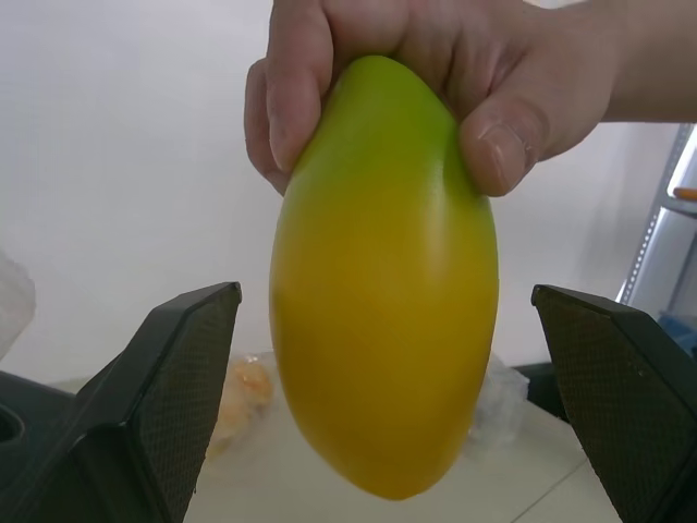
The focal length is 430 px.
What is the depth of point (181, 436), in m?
0.07
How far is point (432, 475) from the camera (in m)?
0.10
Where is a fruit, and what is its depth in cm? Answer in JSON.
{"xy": [382, 293], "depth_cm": 8.8}
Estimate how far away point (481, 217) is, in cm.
10.3
